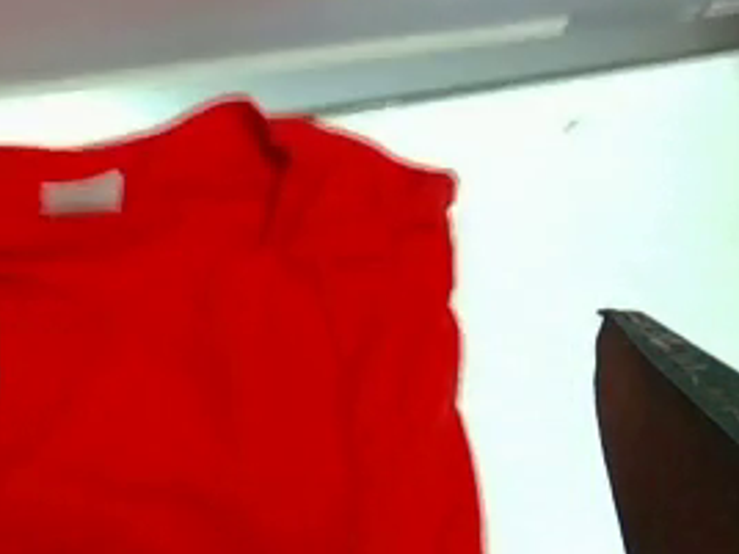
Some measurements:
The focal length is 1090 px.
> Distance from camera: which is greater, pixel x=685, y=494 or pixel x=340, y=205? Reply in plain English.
It would be pixel x=340, y=205.
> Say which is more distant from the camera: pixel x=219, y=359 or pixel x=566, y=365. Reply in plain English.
Pixel x=566, y=365 is farther.
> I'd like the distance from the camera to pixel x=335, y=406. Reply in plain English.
Looks like 0.414 metres.
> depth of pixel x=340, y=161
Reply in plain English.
It's about 0.445 metres away.
